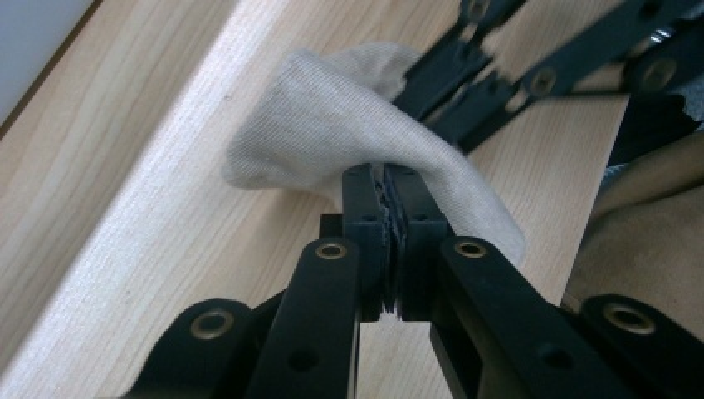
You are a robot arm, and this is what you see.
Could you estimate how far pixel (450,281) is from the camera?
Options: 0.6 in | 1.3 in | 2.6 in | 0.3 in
2.6 in
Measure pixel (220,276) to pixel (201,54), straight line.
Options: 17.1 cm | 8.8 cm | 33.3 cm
8.8 cm
